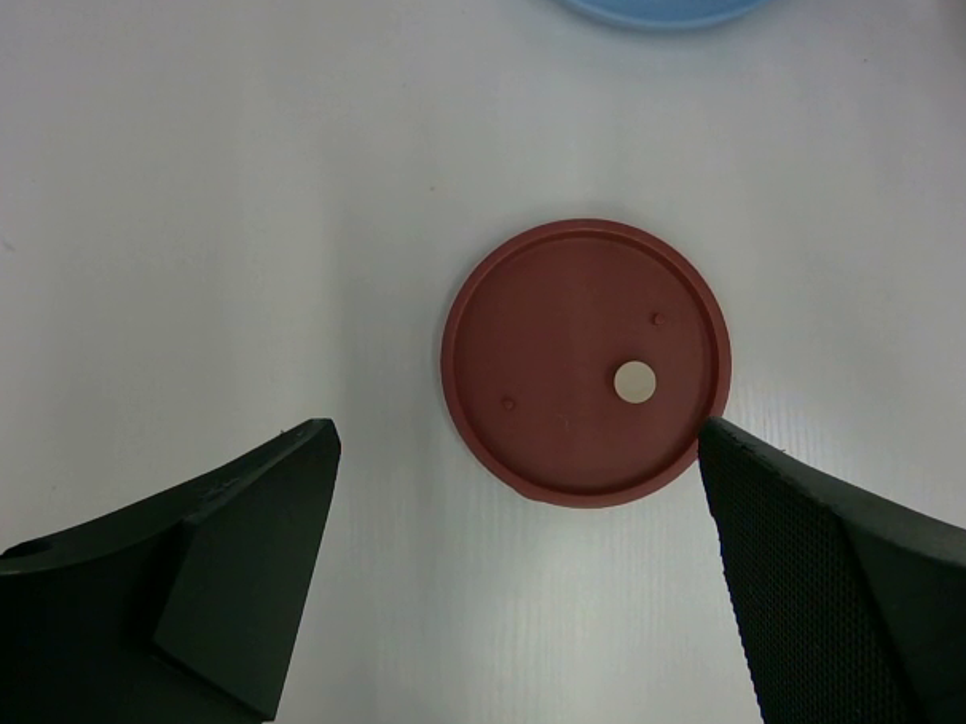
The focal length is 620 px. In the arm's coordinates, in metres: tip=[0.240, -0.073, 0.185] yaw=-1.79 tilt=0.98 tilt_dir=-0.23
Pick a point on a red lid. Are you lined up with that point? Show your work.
Red lid: at (576, 300)
Spot straight below the gripper: (510, 428)
Gap right in the image: about 0.035 m
Gap up in the image: about 0.065 m
Image right, in the arm's axes = (cos(yaw), sin(yaw)) = (cos(-1.79), sin(-1.79)) = (-0.217, -0.976)
Image up, in the arm's axes = (-sin(yaw), cos(yaw)) = (0.976, -0.217)
Move = gap right * image right + gap up * image up = 0.035 * (-0.217, -0.976) + 0.065 * (0.976, -0.217) = (0.056, -0.048) m
Target = tip + move = (0.240, -0.073) + (0.056, -0.048) = (0.296, -0.121) m
Length of the move = sqrt(0.056^2 + (-0.048)^2) = 0.074 m
Lined up (within 0.02 m)? 0.074 >= 0.02, so no
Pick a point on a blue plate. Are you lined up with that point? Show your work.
Blue plate: at (654, 0)
Spot straight below the gripper: (510, 428)
Gap right in the image: about 0.079 m
Gap up in the image: about 0.227 m
Image right, in the arm's axes = (cos(yaw), sin(yaw)) = (cos(-1.79), sin(-1.79)) = (-0.217, -0.976)
Image up, in the arm's axes = (-sin(yaw), cos(yaw)) = (0.976, -0.217)
Move = gap right * image right + gap up * image up = 0.079 * (-0.217, -0.976) + 0.227 * (0.976, -0.217) = (0.204, -0.126) m
Target = tip + move = (0.240, -0.073) + (0.204, -0.126) = (0.444, -0.199) m
Length of the move = sqrt(0.204^2 + (-0.126)^2) = 0.240 m
Lined up (within 0.02 m)? 0.240 >= 0.02, so no
